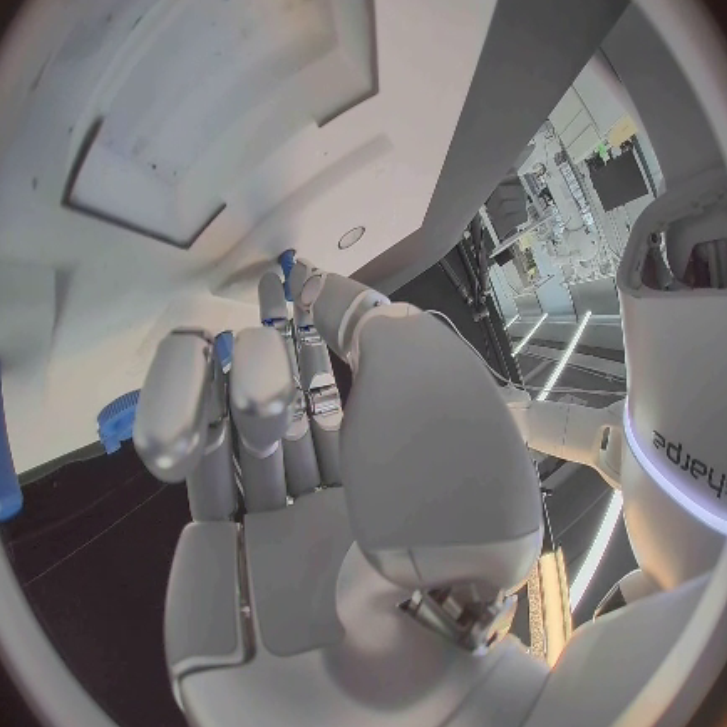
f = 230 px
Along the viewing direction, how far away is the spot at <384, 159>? 10.1 centimetres.
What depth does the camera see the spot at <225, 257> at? 9.1 centimetres.
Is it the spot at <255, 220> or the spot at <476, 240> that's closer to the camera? The spot at <255, 220>.
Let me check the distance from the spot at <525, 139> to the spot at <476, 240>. 47.1 centimetres.
